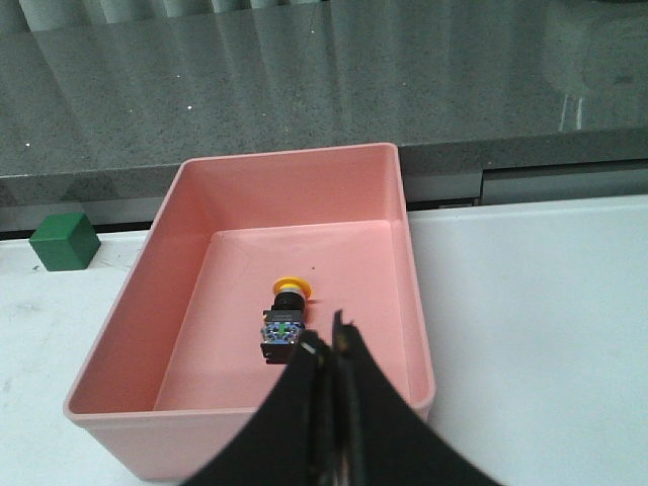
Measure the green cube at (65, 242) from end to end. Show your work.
Physical size ≈ 7.2 cm
Endpoints: (51, 215), (78, 268)
Size in pixels = √((78 − 51)² + (268 − 215)²) = 59 px
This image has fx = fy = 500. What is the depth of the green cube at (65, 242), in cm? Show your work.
Distance = focal length × physical size ÷ size in pixels = 500 × 7.2 ÷ 59 = 61.0 cm
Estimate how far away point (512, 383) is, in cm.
41.5
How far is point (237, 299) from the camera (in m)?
0.524
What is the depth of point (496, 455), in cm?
37.2
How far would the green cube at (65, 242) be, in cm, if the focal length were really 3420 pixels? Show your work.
Distance = focal length × physical size ÷ size in pixels = 3420 × 7.2 ÷ 59 = 417.4 cm
